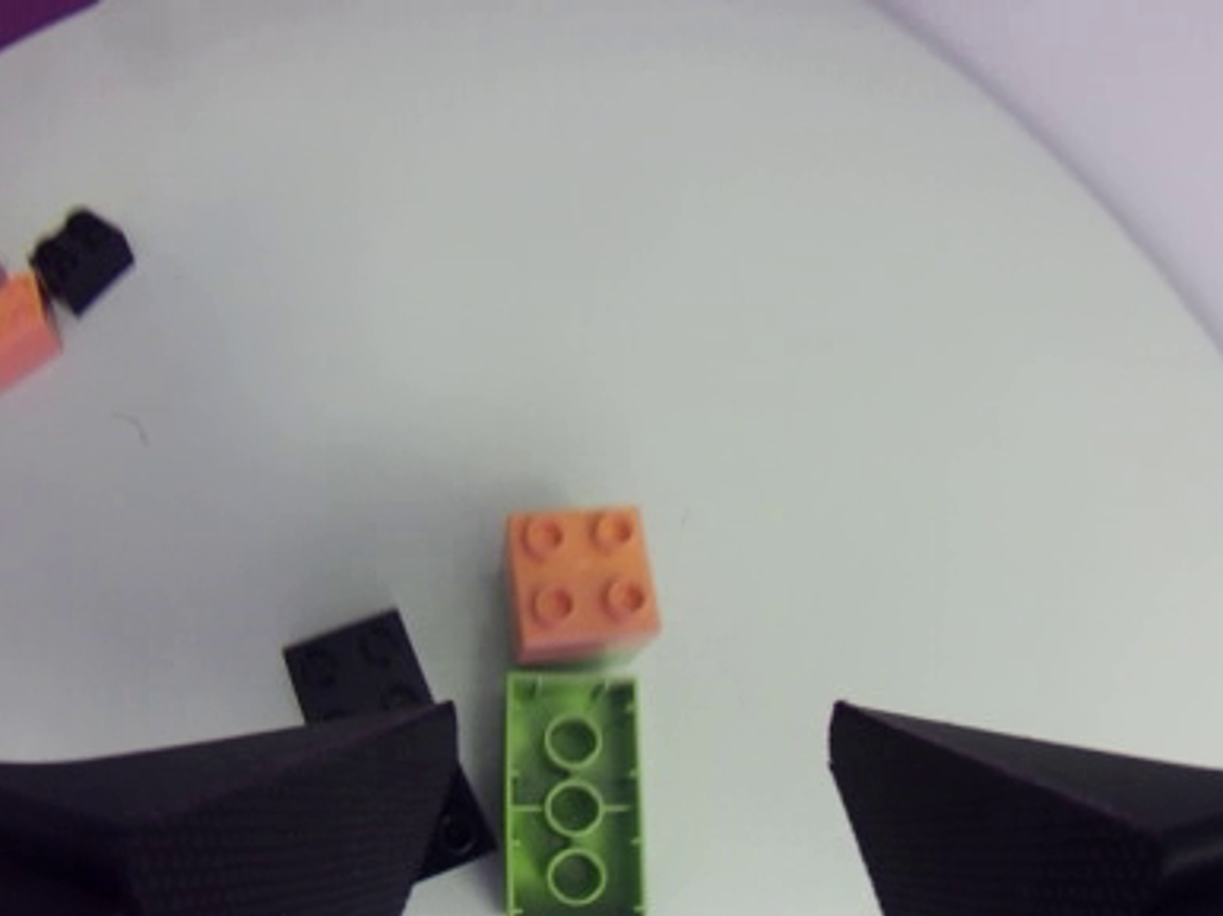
If a robot mixed up left and right and fetched what it thought was the left one of the black brick seen at (372, 673) and the lime brick seen at (571, 800) in this image, which would it bring, the black brick seen at (372, 673) or the lime brick seen at (571, 800)?
A: the lime brick B: the black brick
Answer: A
Was the camera aimed too far right to have the black brick seen at (372, 673) centred?
A: yes B: no
Answer: A
